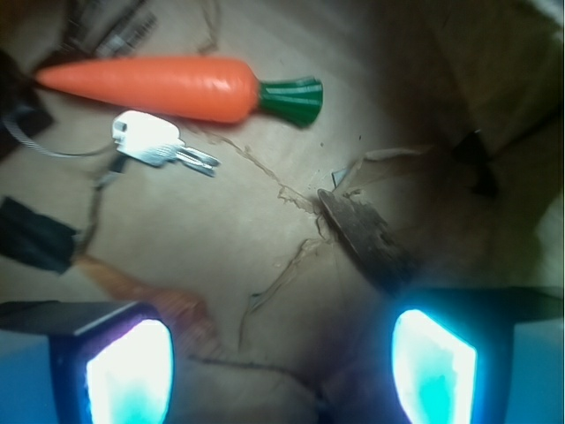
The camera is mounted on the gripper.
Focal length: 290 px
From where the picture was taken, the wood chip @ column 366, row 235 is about fifteen centimetres away.
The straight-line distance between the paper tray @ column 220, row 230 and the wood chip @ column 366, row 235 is eight centimetres.
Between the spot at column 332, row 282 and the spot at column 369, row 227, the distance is four centimetres.
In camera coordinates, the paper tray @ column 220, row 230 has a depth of fifteen centimetres.
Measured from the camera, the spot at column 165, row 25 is fourteen centimetres away.
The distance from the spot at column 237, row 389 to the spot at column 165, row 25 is twenty centimetres.
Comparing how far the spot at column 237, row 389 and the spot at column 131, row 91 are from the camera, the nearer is the spot at column 131, row 91.
